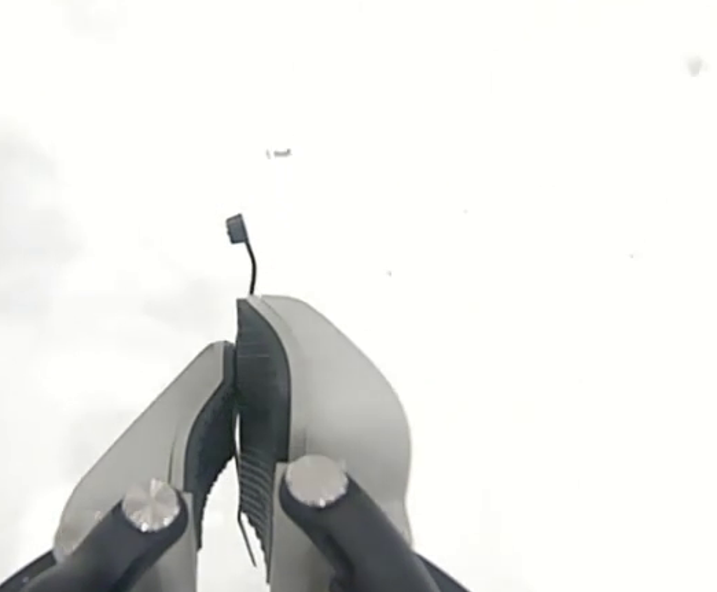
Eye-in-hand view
- How do the spot at (541, 89) and the spot at (646, 482) compare, which is closer to the camera?
- the spot at (646, 482)
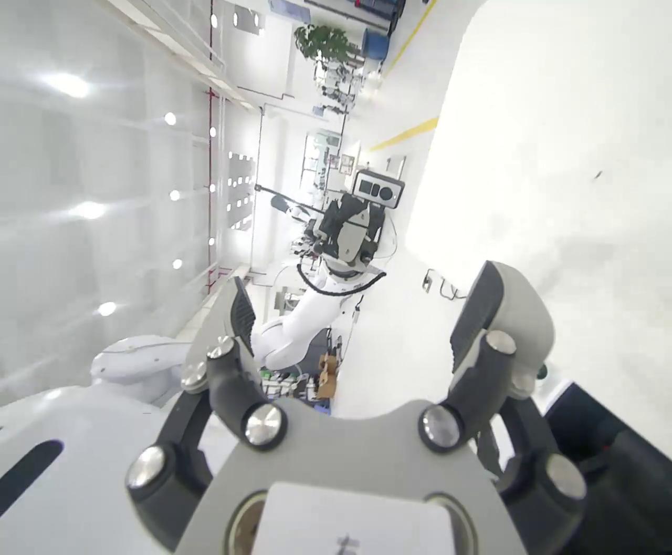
- How do the spot at (157, 257) and the spot at (477, 256) compare, which is closer to the camera?
- the spot at (477, 256)
